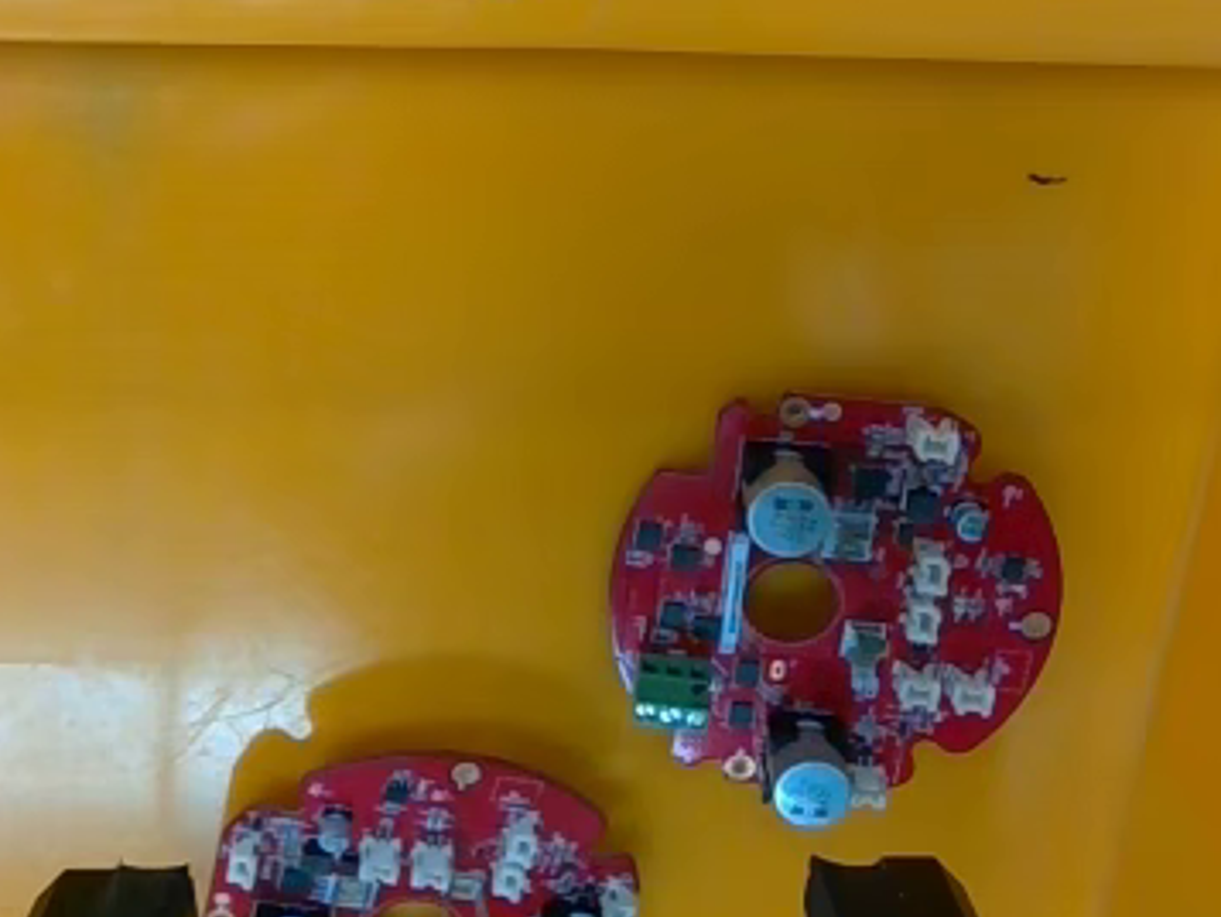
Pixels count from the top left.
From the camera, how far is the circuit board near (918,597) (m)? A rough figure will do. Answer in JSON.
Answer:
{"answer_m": 0.27}
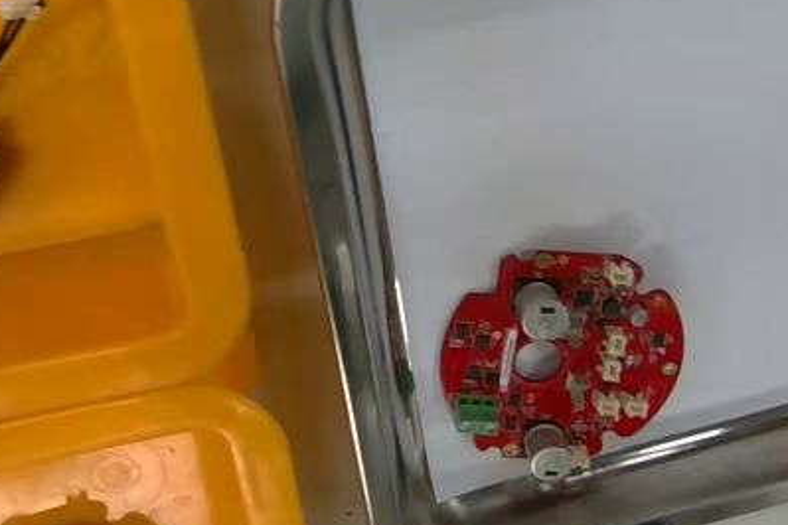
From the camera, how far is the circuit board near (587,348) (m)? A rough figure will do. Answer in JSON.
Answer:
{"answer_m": 0.29}
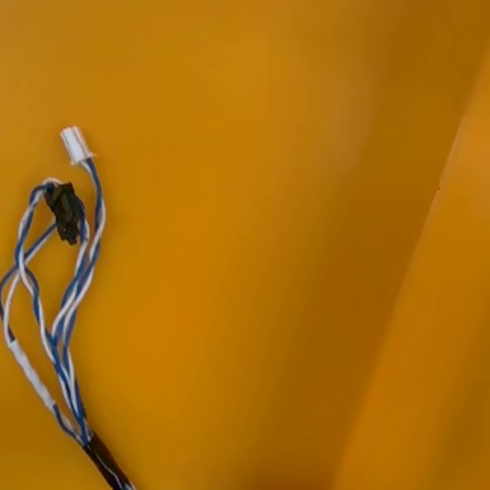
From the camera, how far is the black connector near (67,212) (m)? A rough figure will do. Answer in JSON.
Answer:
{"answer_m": 0.14}
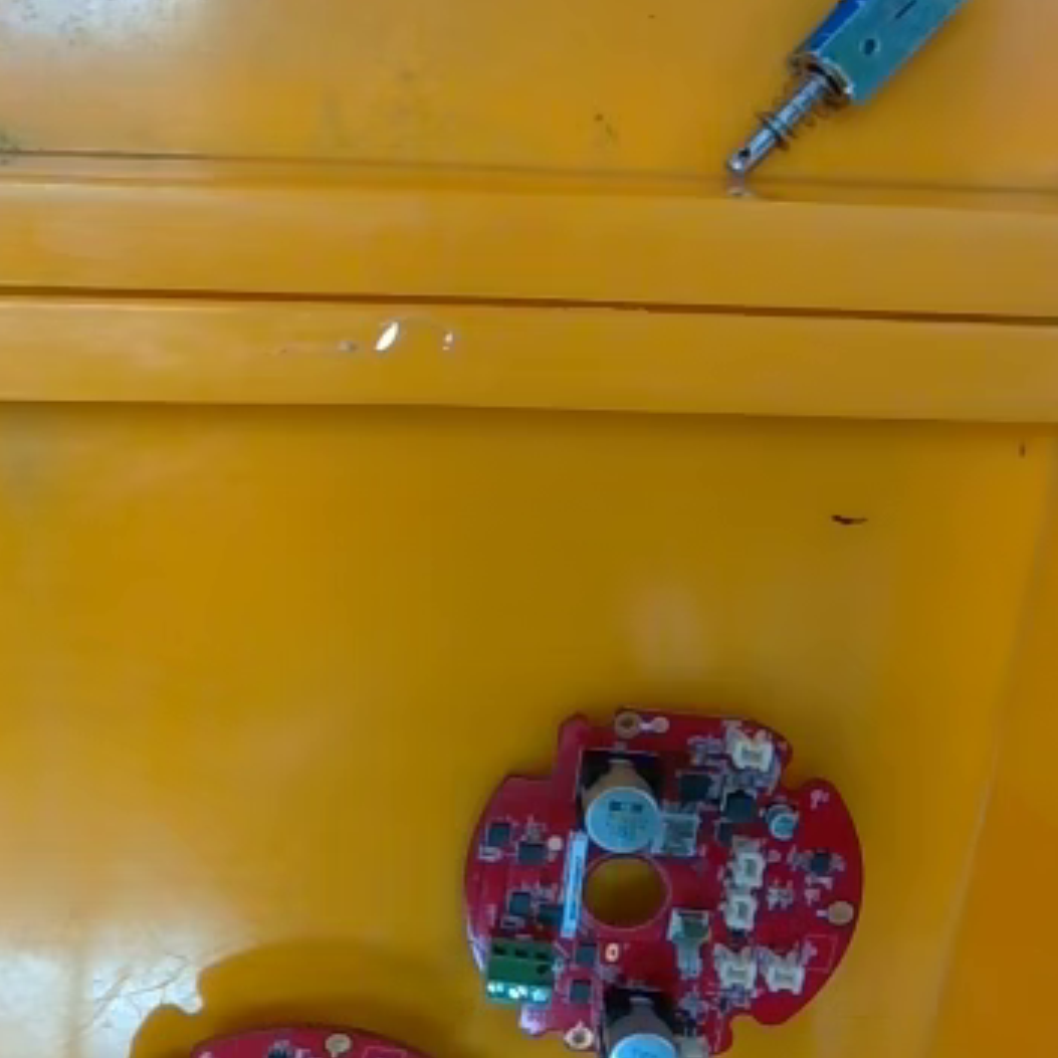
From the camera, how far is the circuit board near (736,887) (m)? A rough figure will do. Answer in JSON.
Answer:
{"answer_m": 0.27}
